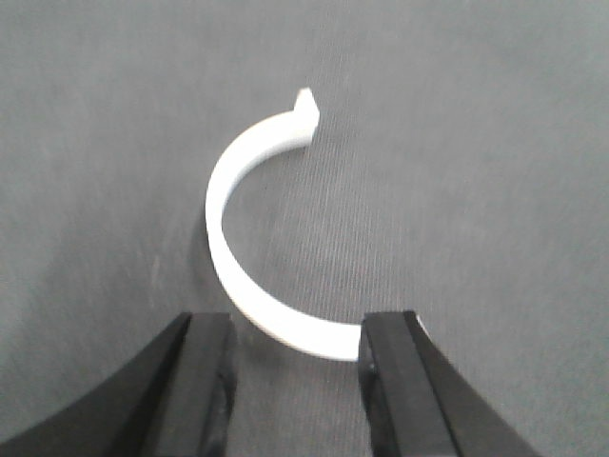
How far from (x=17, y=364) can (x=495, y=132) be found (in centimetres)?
33.9

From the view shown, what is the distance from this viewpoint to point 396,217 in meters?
0.30

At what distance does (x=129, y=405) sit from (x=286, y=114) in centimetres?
25.3

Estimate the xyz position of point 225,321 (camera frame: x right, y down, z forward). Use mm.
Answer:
(-14, 24, 99)

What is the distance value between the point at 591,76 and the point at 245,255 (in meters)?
0.35

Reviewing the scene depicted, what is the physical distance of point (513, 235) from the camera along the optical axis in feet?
1.01

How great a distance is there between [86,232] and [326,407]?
16.3cm

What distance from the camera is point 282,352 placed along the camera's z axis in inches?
9.69

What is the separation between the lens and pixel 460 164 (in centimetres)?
33.6

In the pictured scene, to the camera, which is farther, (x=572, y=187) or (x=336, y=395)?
(x=572, y=187)

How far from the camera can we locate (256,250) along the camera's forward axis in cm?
27.8

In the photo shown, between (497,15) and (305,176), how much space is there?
27.7 cm

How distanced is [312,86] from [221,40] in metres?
0.08

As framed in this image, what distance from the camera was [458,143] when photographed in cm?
34.7

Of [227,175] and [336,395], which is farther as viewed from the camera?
[227,175]

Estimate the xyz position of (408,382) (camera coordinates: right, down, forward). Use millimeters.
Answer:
(20, 31, 83)

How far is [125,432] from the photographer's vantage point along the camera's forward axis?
6.8cm

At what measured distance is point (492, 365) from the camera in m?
0.26

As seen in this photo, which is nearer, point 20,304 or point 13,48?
point 20,304

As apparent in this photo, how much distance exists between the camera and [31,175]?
0.29 m

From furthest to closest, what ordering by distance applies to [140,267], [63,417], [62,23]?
[62,23]
[140,267]
[63,417]

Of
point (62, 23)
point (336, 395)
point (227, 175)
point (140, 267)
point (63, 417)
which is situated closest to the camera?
point (63, 417)

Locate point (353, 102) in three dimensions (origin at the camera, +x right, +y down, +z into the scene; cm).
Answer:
(4.7, -7.9, 35.8)
